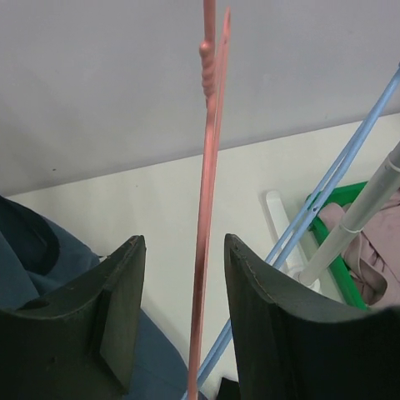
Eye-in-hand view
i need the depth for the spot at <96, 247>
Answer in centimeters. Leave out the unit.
60.6

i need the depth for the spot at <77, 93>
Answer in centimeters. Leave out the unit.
51.6

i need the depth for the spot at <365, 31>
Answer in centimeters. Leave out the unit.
57.1

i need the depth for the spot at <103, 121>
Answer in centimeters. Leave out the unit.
57.8

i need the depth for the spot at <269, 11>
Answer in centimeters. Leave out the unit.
48.7

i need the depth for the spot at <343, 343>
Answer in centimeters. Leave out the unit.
4.5

